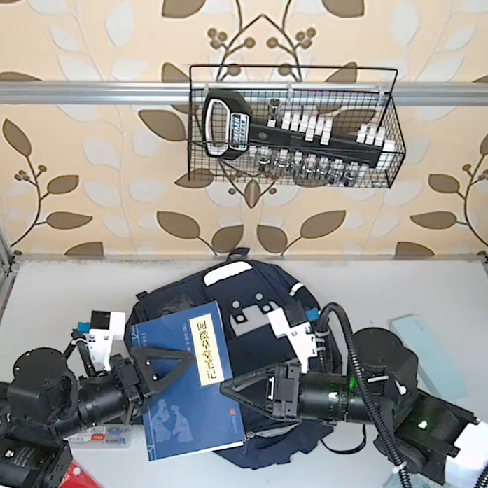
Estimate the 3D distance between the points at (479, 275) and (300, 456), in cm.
64.7
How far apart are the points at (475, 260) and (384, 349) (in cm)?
84.2
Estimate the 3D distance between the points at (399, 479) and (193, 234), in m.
0.81
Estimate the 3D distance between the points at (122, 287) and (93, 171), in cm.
26.3
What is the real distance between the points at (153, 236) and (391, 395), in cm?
79.8
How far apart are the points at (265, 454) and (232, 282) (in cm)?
38.1
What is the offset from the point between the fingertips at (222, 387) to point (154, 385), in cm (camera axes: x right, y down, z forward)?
-8.2, -0.8, -3.6
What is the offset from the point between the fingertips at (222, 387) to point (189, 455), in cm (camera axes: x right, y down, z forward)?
-4.1, 8.4, -1.0
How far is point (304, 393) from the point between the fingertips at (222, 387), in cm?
10.9
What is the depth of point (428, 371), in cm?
101.0
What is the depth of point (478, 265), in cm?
121.8
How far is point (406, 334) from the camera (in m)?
1.07
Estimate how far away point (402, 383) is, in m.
0.52
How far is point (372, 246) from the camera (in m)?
1.24
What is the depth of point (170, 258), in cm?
123.9
